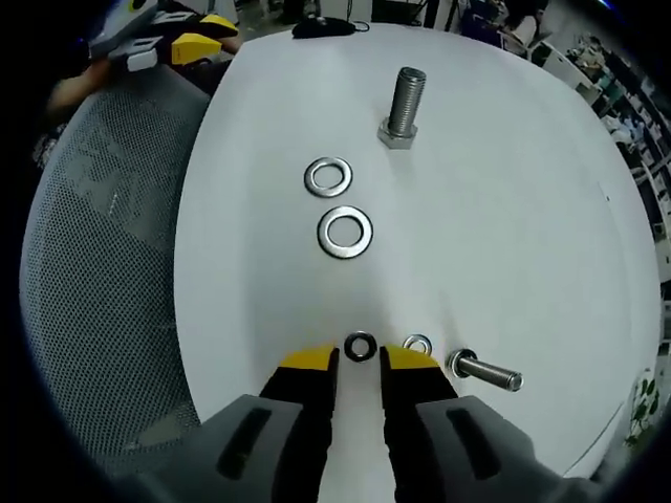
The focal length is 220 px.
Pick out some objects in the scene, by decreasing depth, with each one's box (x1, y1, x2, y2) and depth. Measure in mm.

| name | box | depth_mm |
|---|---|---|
| silver metal washer | [304, 157, 352, 198] | 158 |
| silver metal bolt | [377, 67, 426, 150] | 150 |
| silver metal washer | [318, 206, 373, 259] | 143 |
| silver metal washer | [403, 334, 432, 355] | 123 |
| silver metal bolt | [447, 349, 523, 392] | 106 |

